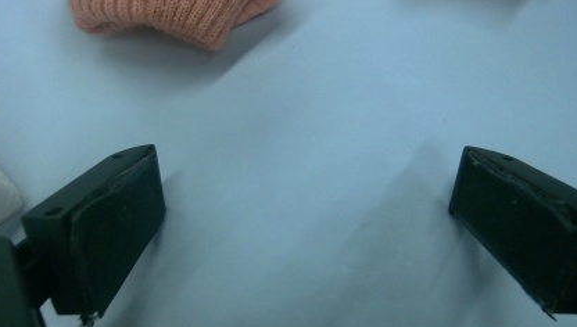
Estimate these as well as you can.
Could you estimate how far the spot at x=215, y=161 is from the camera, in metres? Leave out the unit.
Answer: 0.106
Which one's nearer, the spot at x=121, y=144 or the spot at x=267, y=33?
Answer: spot at x=121, y=144
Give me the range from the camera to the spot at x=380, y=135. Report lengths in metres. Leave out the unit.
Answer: 0.113
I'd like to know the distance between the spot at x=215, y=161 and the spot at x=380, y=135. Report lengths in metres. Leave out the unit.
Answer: 0.062
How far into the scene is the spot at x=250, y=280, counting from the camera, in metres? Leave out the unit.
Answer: 0.090
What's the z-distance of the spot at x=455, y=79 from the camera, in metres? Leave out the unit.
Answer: 0.126
